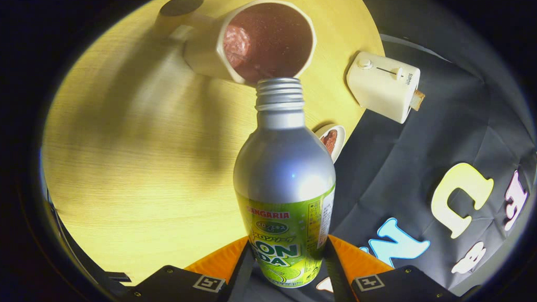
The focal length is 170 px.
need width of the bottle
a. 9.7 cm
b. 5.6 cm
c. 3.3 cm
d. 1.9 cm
b. 5.6 cm

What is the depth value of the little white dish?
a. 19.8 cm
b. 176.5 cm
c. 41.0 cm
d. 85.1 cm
c. 41.0 cm

